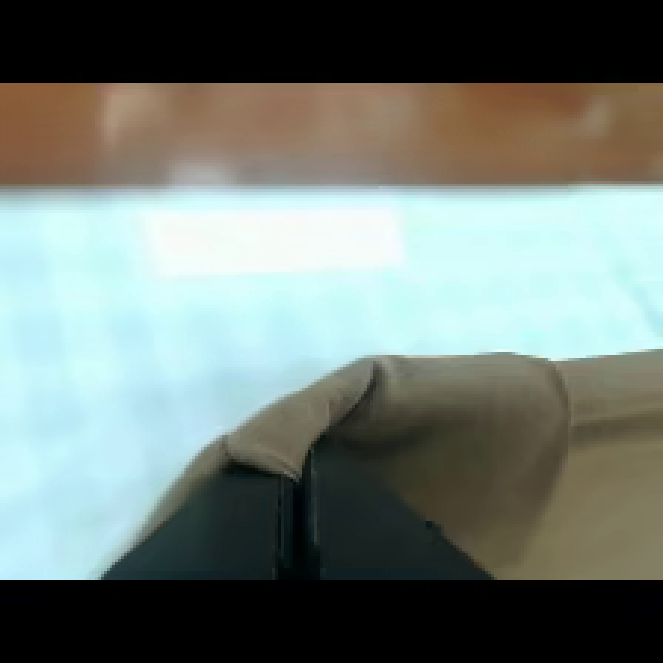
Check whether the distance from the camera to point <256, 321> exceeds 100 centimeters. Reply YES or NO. NO
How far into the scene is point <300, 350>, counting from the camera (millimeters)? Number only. 691
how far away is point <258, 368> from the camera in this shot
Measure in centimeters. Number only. 66.1
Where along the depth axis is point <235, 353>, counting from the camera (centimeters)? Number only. 65.9
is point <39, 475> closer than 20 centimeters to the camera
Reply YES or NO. NO
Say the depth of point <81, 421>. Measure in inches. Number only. 22.2
